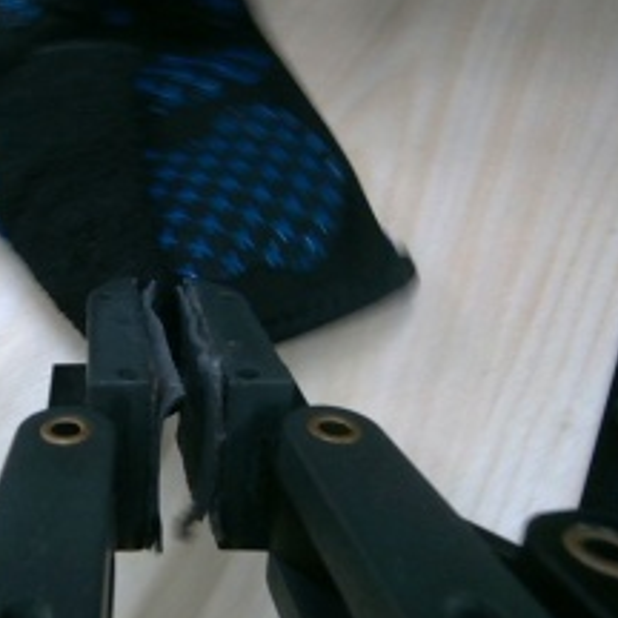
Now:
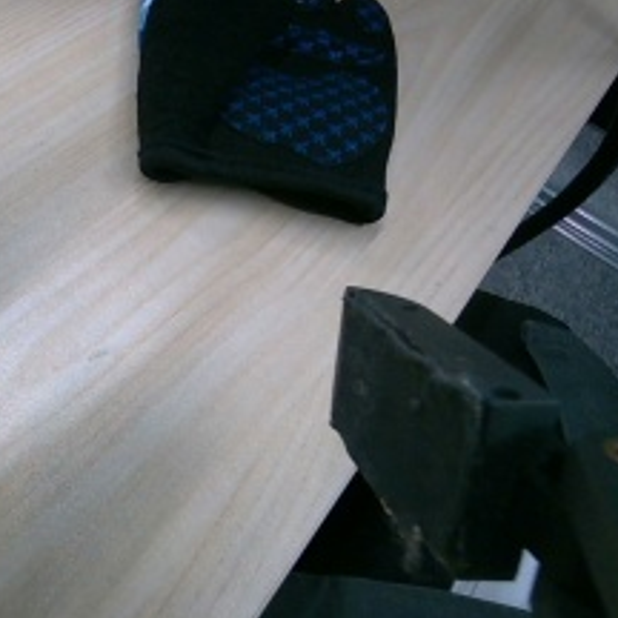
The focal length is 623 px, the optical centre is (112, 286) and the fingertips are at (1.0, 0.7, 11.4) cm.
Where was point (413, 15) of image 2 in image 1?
[380, 55]
